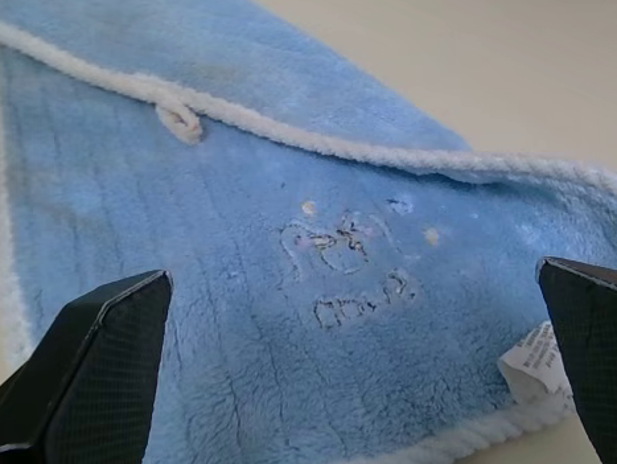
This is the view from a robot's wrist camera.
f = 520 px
camera depth of the white tag near [534, 358] = 15.3 cm.
camera depth of the embroidery near [342, 269] = 17.4 cm.
camera depth of pixel [259, 278] = 16.7 cm.
camera depth of pixel [406, 275] = 17.5 cm.
camera depth of pixel [509, 345] = 15.9 cm.
camera depth of pixel [235, 81] = 24.4 cm.
